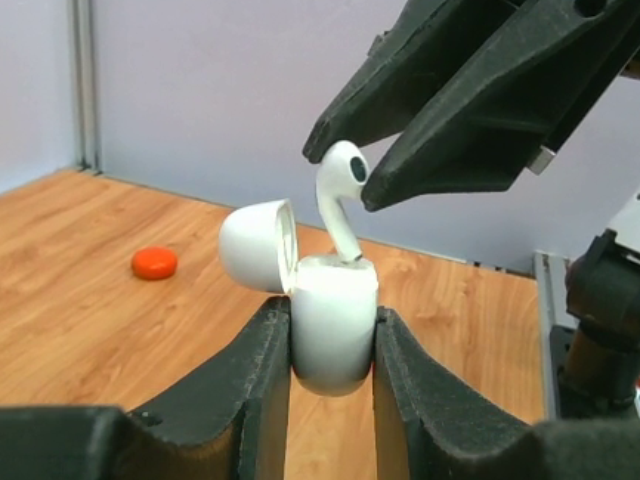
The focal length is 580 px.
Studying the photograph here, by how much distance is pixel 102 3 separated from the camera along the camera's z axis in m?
0.874

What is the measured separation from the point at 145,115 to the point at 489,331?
0.628 metres

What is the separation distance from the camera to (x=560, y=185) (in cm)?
77.9

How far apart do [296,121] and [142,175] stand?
0.292m

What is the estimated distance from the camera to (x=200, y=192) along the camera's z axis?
94.9cm

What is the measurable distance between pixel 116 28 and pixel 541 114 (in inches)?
33.36

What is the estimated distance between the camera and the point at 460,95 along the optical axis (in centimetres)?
14.5

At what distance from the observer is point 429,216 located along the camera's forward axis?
851 mm

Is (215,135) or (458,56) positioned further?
(215,135)

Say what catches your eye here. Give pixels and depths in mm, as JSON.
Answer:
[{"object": "white earbud", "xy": [342, 179], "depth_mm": 143}, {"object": "white charging case", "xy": [334, 304], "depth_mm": 125}]

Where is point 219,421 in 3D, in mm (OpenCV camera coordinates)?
(-13, 23, 74)

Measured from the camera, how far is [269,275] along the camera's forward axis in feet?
0.421

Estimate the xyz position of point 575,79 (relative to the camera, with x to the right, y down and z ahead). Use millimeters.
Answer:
(78, -49, 174)

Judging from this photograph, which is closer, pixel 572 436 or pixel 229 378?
pixel 572 436

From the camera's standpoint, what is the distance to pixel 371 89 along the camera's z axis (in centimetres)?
14.8

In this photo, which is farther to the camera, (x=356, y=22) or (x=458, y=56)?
(x=356, y=22)

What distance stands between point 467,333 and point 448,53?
477 millimetres

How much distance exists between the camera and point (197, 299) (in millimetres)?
606
